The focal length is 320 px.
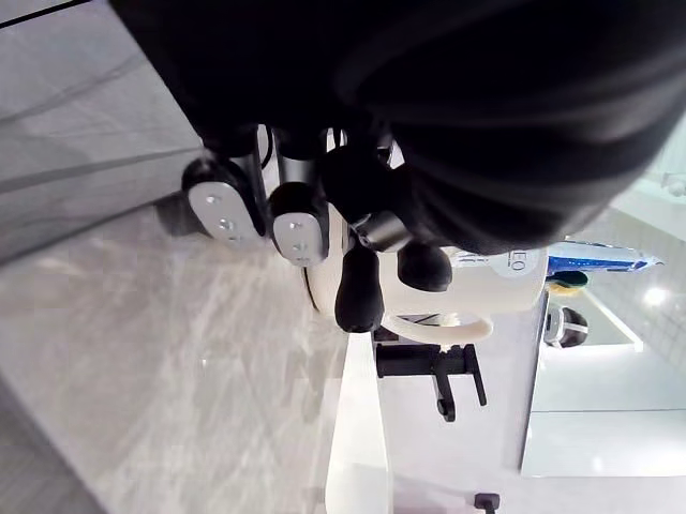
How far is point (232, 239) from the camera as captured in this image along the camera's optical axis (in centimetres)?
11.0

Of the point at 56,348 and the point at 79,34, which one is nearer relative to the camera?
the point at 56,348

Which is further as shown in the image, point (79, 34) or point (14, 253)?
point (79, 34)

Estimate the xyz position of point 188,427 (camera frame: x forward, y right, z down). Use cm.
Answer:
(9.9, -5.0, 4.8)

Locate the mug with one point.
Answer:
(489,296)

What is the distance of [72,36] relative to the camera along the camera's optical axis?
0.10 m

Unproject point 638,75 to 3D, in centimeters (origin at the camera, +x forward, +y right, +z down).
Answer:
(4.3, 3.8, -2.6)

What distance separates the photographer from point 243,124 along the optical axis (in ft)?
0.26

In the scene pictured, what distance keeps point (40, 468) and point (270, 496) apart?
4.40 inches

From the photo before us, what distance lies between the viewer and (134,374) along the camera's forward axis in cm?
8.4

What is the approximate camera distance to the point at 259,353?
0.13m

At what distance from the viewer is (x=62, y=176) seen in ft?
0.27

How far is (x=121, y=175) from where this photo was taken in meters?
0.10

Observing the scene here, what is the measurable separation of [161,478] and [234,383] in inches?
1.41

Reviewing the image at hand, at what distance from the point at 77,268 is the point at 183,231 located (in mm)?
28

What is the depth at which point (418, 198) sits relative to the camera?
71 millimetres

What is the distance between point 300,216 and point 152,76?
3.47 inches
